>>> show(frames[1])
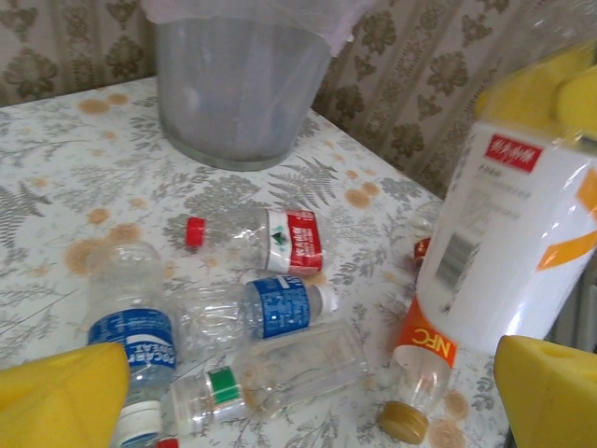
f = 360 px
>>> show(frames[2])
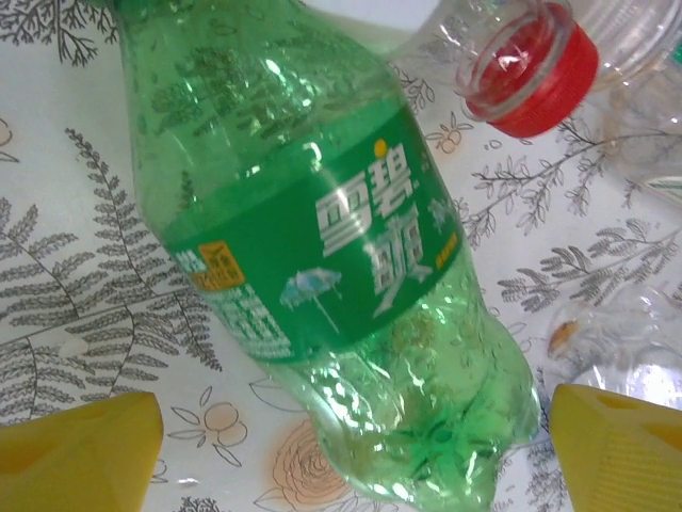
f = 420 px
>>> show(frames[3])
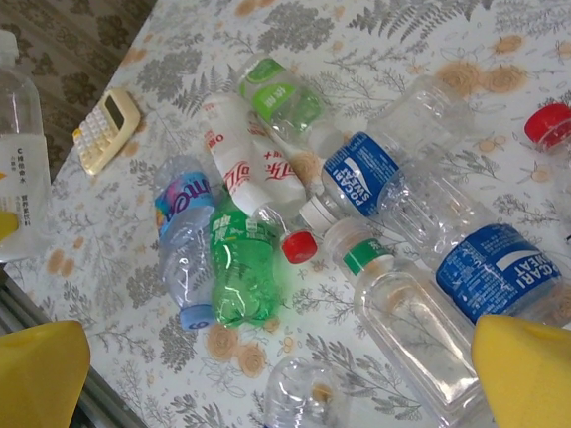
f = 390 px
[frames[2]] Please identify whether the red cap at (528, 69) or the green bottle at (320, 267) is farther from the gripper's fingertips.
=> the red cap
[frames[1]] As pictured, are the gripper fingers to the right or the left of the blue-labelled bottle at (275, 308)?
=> right
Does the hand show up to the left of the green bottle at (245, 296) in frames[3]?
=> nope
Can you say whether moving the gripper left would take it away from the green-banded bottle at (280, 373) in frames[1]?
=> nope
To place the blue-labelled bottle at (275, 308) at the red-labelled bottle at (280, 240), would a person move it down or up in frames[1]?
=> up
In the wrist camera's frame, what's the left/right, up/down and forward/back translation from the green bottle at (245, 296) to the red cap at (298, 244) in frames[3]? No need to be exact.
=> right 46 mm, up 44 mm and forward 2 mm
